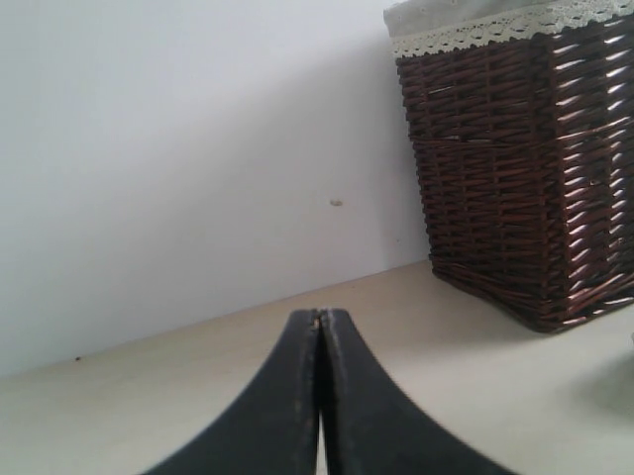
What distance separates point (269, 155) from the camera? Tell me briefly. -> Looks like 66.0 cm.
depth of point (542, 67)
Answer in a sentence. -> It's 42.0 cm away.
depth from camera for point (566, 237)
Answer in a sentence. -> I'd estimate 46.8 cm.
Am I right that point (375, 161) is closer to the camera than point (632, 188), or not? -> nope
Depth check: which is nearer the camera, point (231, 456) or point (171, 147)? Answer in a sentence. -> It looks like point (231, 456) is nearer.
